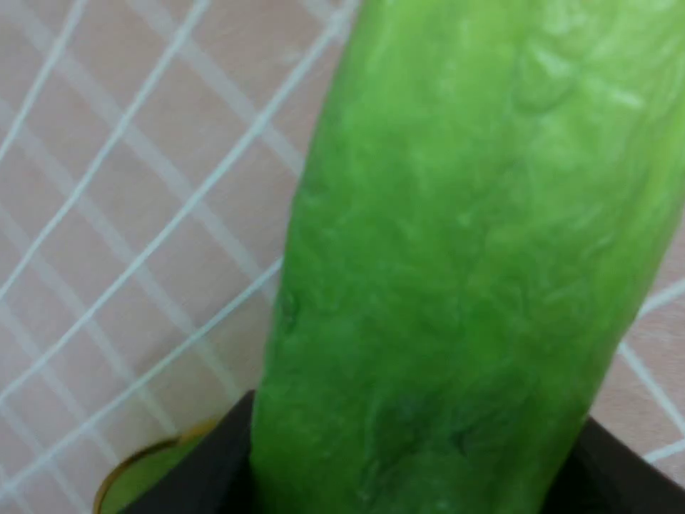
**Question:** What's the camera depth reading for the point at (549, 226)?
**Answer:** 2.8 inches

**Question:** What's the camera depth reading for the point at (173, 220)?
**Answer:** 9.3 inches

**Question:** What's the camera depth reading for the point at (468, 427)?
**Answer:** 3.1 inches

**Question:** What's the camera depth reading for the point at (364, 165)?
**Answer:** 3.0 inches

